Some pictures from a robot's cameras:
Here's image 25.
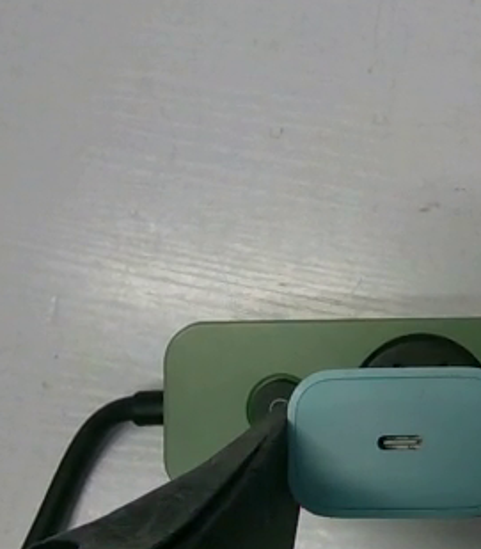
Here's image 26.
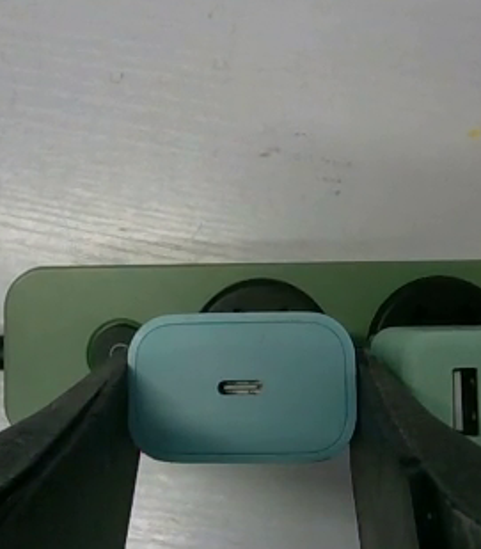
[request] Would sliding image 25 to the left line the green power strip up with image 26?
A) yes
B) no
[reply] A) yes
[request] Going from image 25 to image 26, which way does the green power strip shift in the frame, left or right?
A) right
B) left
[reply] B) left
